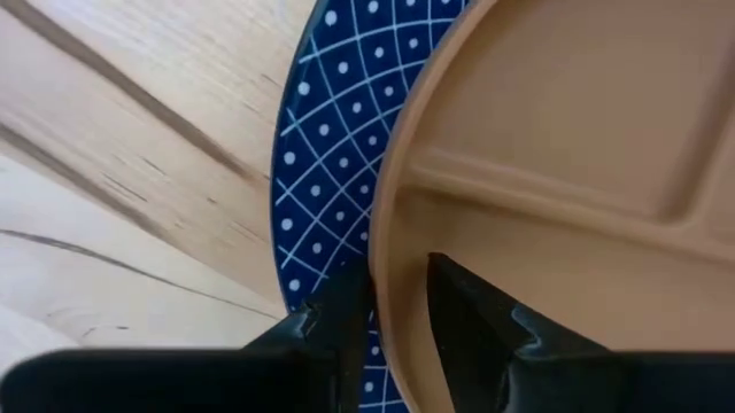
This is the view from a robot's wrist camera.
Q1. With respect to the gripper, is the brown plate at x=557, y=172 located on the left or on the right?
A1. right

Q2. Give the two-axis move, ignoring depth, that centers the gripper on the white-and-navy plate at x=371, y=38. A rough figure will do.
A2. 9 millimeters to the left and 62 millimeters up

